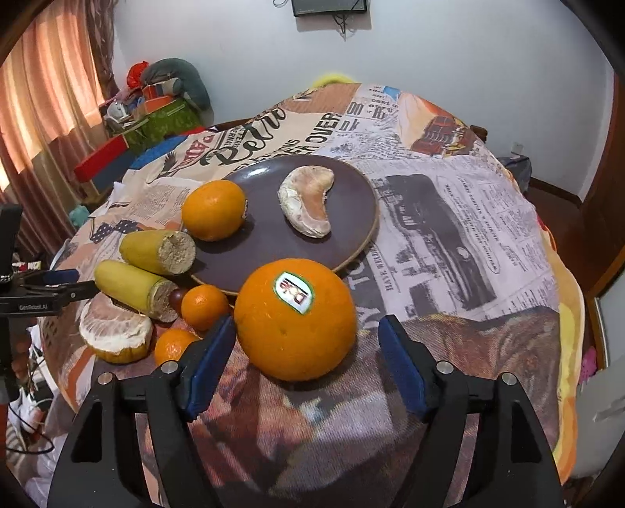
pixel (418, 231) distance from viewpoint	19.6 cm.
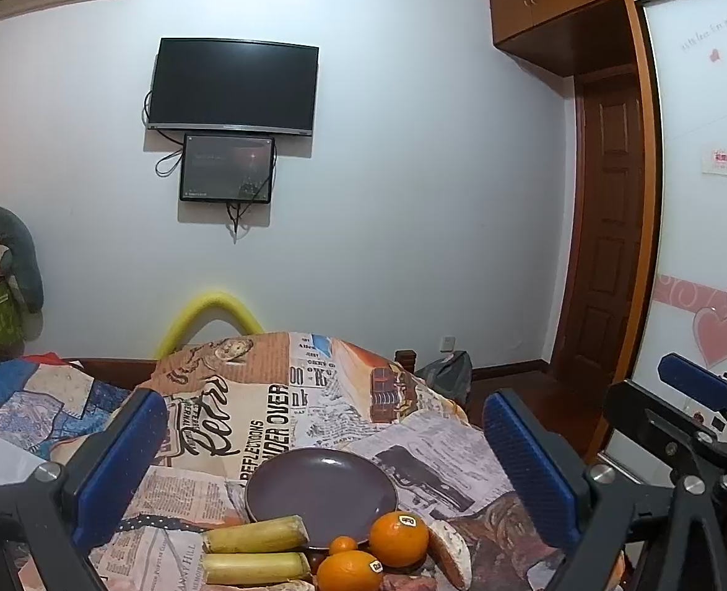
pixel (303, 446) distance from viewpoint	58.3 cm.
